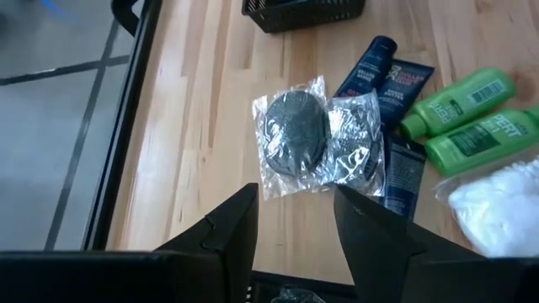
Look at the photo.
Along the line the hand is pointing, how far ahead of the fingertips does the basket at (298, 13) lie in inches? 11.0
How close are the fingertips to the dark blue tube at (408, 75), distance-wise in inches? 9.9
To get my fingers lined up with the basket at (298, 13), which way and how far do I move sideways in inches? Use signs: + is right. +0.9
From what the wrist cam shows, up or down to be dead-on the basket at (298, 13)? up
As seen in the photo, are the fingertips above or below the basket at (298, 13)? below
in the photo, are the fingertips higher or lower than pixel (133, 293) higher
